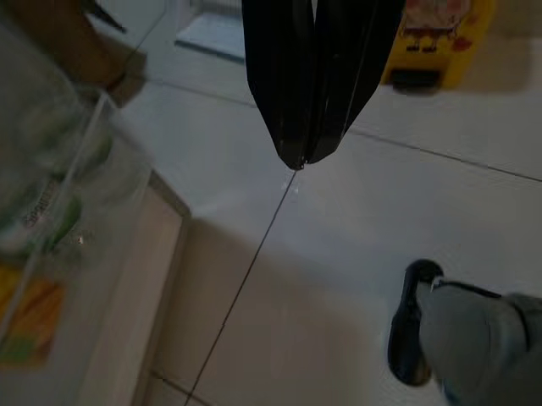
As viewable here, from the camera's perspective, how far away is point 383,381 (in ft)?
1.790

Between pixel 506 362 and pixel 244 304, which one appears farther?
pixel 244 304

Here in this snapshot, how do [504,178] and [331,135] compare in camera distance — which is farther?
[504,178]

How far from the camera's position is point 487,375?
8.49 inches

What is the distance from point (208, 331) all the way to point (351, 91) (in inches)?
23.84

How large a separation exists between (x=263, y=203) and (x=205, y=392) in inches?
13.54

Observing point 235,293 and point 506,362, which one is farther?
point 235,293

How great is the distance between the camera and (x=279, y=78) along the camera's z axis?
7.0 centimetres

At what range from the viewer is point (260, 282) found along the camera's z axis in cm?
62.5

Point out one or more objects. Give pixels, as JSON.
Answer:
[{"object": "tiled floor", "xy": [356, 245]}]

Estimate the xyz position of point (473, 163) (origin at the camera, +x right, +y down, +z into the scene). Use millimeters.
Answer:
(376, -65, 636)

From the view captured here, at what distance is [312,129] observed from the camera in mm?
84

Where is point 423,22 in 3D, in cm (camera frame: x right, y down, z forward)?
(24.4, -28.3, 54.8)

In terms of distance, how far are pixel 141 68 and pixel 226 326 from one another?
0.669m

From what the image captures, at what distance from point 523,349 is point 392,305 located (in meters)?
0.394

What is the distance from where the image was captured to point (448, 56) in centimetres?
62.3

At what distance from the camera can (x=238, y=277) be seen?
63.5 cm

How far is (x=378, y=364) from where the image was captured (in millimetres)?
556
